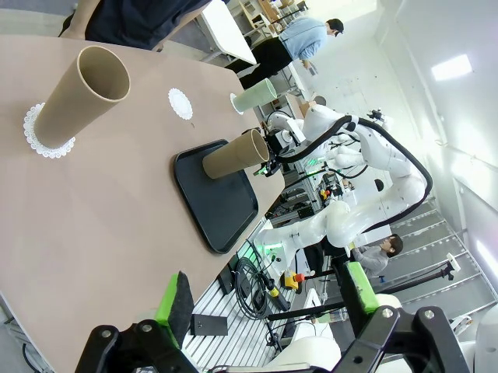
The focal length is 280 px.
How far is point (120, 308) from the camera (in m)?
0.38
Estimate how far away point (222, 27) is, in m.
1.39
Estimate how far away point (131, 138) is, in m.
0.53
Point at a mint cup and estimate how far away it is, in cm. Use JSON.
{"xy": [255, 95], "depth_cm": 104.2}
